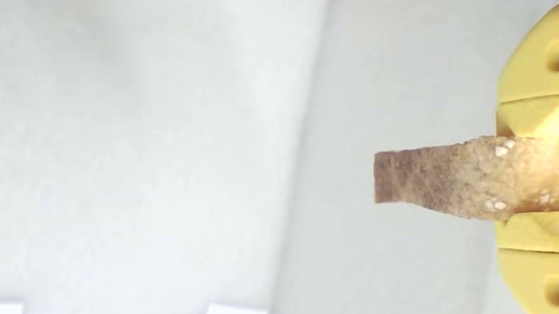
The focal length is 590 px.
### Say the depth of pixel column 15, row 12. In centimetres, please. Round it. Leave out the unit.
43

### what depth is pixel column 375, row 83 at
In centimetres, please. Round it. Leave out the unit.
57

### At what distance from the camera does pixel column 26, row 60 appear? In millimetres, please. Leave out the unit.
442

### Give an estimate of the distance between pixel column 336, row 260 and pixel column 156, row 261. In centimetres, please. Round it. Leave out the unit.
17

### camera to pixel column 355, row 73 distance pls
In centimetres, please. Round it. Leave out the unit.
59

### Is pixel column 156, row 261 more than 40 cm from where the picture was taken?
Yes.

